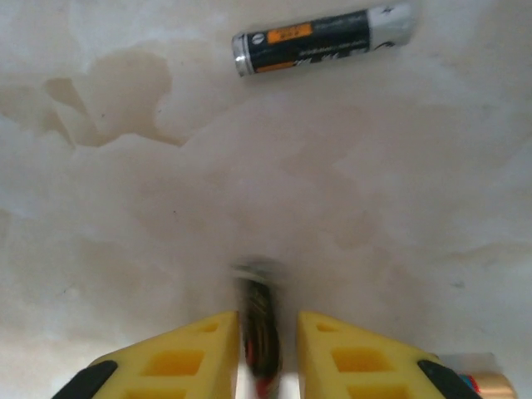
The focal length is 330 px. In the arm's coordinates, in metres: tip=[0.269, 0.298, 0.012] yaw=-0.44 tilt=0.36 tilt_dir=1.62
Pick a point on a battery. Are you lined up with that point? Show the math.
Battery: at (362, 31)
Spot straight below the gripper: (270, 321)
Gap right in the image ≈ 0.024 m
Gap up in the image ≈ 0.076 m
Image right, in the arm's axes = (cos(yaw), sin(yaw)) = (cos(-0.44), sin(-0.44)) = (0.905, -0.426)
Image up, in the arm's axes = (-sin(yaw), cos(yaw)) = (0.426, 0.905)
Move = gap right × image right + gap up × image up = 0.024 × (0.905, -0.426) + 0.076 × (0.426, 0.905) = (0.054, 0.059) m
Target = tip + move = (0.269, 0.298) + (0.054, 0.059) = (0.323, 0.357) m
Distance to move = √(0.054² + 0.059²) = 0.080 m
Lined up (within 0.02 m)? 0.080 ≥ 0.02, so no
